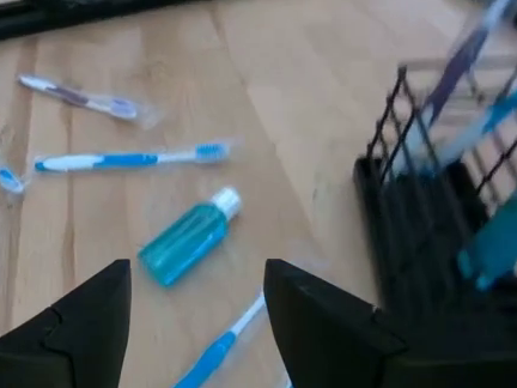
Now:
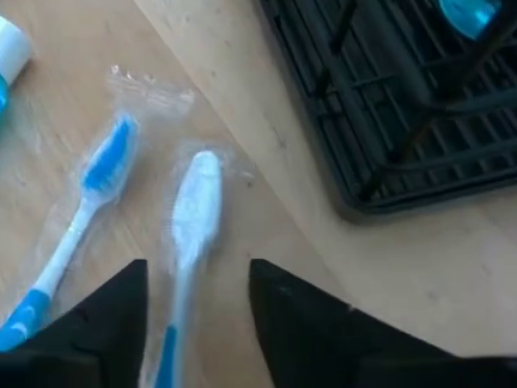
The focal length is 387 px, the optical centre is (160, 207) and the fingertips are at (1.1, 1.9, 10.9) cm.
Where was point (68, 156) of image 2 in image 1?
[250, 269]
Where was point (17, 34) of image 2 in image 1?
[236, 201]
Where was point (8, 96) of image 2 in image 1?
[225, 231]
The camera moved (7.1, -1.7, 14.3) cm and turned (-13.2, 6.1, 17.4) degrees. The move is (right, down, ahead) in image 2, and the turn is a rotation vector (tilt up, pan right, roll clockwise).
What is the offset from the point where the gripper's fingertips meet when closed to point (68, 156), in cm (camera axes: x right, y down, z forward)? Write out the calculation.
Same point in image 1: (250, 269)
Lens distortion: small
With the camera's turn undone = (250, 269) rotated by (13.2, -6.1, -17.4) degrees = (208, 157)
Shift in x = 208 - 68 = 140 px
Pixels from centre = 208 - 160 = 48 px
Depth = (focal length × move right - pixels from centre × move ahead) / shift = (387 × 7.1 - 48 × 14.3) / 140 = (2747.7 - 686.4) / 140 = 2061.3 / 140 = 14.7 cm
Right of the camera = (x - centre x) × depth / focal length = (68 - 160) × 14.7 / 387 = -3.5 cm
Down from the camera = (y - centre y) × depth / focal length = (156 - 207) × 14.7 / 387 = -1.9 cm
Offset = (right, down, depth) - fingertips = (-3.5, -1.9, 14.7) - (1.1, 1.9, 10.9) = (-4.6, -3.8, 3.8) cm
Would the fingertips close on that exact spot? no
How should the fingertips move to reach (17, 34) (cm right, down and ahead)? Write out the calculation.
Same point in image 1: (236, 201)
Lens distortion: small
With the camera's turn undone = (236, 201) rotated by (13.2, -6.1, -17.4) degrees = (177, 95)
Shift in x = 177 - 17 = 160 px
Pixels from centre = 177 - 160 = 17 px
Depth = (focal length × move right - pixels from centre × move ahead) / shift = (387 × 7.1 - 17 × 14.3) / 160 = (2747.7 - 243.1) / 160 = 2504.6 / 160 = 15.7 cm
Right of the camera = (x - centre x) × depth / focal length = (17 - 160) × 15.7 / 387 = -5.8 cm
Down from the camera = (y - centre y) × depth / focal length = (34 - 207) × 15.7 / 387 = -7.0 cm
Offset = (right, down, depth) - fingertips = (-5.8, -7.0, 15.7) - (1.1, 1.9, 10.9) = (-6.9, -8.9, 4.8) cm
Would the fingertips close on that exact spot? no
